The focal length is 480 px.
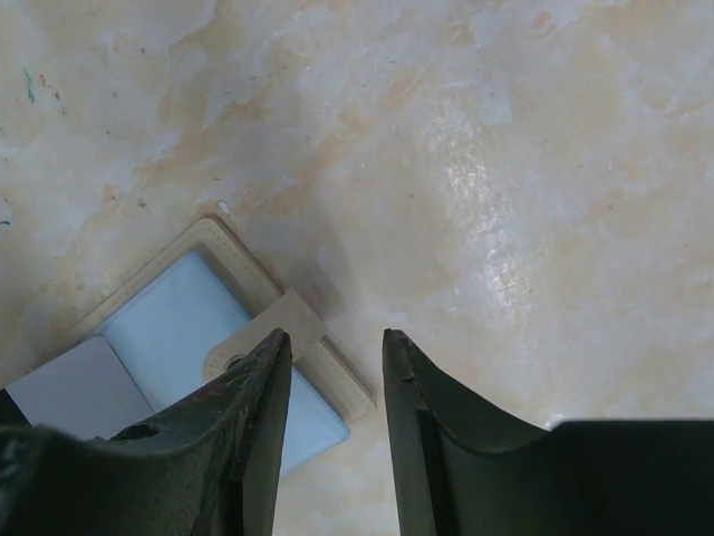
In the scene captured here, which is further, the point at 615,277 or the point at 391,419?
the point at 615,277

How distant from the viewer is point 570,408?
20.7cm

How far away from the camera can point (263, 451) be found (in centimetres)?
9.6

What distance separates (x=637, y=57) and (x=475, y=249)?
8.7cm

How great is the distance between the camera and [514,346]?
199mm

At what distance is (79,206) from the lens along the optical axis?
0.585ft

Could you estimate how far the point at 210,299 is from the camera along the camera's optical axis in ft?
0.598

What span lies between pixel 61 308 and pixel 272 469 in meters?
0.131

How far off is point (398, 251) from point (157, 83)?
106 mm

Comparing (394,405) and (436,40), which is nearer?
(394,405)

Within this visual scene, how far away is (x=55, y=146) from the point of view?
17.2cm

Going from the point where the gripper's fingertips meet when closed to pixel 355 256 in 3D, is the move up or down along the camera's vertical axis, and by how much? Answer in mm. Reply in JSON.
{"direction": "up", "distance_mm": 26}

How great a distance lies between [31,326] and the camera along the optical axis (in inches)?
7.50

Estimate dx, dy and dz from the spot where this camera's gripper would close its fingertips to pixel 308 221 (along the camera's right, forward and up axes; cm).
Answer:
(-1.3, 3.4, 3.9)

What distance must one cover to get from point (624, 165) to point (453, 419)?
0.476ft

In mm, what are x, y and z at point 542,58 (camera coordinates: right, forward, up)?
(65, 169, 73)

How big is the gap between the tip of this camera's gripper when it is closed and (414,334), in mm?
55

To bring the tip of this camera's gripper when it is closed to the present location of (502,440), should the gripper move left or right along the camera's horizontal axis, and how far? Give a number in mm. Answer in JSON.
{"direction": "right", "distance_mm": 26}

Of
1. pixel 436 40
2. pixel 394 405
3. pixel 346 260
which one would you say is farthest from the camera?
pixel 346 260

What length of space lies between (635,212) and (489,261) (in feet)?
0.192

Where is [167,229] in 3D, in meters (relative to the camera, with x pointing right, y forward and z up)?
(-0.072, 0.182, 0.015)

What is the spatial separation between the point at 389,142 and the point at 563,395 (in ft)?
0.425

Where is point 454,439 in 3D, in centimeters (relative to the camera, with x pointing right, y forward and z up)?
(1.3, 6.6, -2.3)

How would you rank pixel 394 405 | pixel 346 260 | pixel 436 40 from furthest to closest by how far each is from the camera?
1. pixel 346 260
2. pixel 436 40
3. pixel 394 405

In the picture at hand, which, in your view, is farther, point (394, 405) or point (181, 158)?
point (181, 158)

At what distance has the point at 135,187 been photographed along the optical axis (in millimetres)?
177

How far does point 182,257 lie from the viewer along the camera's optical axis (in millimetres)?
183
